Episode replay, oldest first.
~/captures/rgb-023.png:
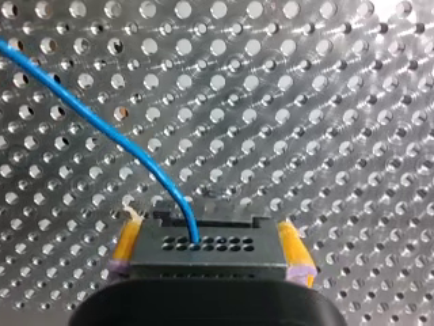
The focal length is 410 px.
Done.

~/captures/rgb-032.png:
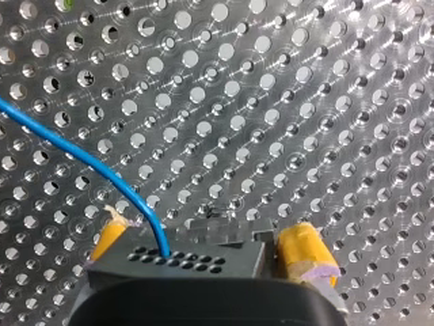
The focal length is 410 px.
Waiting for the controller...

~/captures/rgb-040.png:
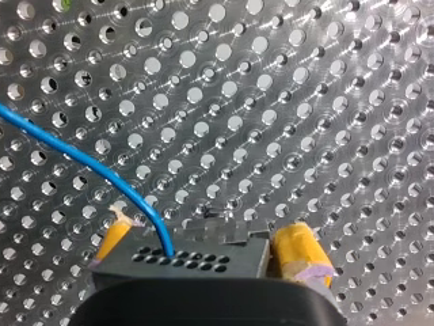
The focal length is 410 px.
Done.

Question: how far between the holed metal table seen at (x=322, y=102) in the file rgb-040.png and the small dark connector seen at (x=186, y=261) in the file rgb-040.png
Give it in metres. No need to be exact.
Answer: 0.15

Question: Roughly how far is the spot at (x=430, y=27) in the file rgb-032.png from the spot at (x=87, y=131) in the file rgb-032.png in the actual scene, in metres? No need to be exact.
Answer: 0.20

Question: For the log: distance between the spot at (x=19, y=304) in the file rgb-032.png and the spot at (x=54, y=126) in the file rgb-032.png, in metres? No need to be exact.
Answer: 0.13

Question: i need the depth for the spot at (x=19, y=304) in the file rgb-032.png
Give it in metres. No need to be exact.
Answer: 0.28

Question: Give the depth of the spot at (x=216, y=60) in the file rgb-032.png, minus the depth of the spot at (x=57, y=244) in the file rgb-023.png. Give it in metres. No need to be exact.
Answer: -0.06

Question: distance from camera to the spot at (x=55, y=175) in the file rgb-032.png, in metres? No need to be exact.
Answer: 0.25

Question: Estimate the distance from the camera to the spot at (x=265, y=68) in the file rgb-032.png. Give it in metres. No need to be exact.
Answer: 0.23

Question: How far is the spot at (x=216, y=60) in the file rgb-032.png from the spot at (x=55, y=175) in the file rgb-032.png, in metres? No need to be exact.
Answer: 0.12

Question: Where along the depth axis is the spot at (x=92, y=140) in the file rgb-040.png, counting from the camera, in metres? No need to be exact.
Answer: 0.24

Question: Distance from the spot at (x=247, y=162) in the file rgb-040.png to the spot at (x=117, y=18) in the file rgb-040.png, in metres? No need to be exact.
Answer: 0.11

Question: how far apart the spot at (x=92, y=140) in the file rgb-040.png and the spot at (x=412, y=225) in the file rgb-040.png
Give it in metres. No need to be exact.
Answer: 0.21

